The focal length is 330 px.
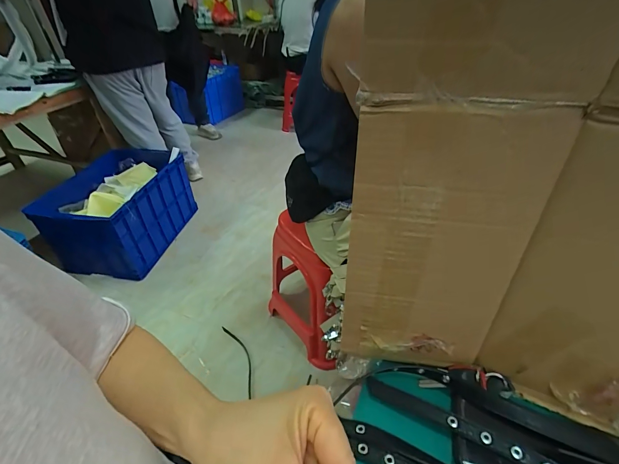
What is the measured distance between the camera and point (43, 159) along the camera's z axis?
1.931m

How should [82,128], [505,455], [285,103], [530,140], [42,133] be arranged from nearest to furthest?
[530,140]
[505,455]
[82,128]
[42,133]
[285,103]

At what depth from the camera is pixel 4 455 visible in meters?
0.152

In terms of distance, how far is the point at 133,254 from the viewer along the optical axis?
1.354 metres

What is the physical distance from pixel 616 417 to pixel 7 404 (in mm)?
495

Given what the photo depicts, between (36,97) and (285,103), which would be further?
(285,103)

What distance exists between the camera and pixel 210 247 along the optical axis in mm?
1636

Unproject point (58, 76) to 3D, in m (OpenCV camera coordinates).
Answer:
(-1.090, -0.677, 1.424)

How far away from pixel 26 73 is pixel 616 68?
191.4 cm

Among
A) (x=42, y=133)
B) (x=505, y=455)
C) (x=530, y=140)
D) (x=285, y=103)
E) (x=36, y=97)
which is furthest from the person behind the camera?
(x=285, y=103)

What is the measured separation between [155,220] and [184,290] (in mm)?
338

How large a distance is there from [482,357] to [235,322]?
1.087 m

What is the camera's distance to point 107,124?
1.539 m

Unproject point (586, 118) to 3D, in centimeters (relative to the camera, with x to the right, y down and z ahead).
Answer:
(19.9, -8.2, 23.6)

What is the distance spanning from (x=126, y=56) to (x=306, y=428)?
1.566 meters

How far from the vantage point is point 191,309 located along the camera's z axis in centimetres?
139.1

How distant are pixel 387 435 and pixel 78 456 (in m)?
0.294

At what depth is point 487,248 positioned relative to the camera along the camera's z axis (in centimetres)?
30.8

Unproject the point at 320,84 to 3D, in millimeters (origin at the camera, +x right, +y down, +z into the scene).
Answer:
(21, -267, 594)

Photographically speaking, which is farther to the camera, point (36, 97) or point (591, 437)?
point (36, 97)

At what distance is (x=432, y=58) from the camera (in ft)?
0.830

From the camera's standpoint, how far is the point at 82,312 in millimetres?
263
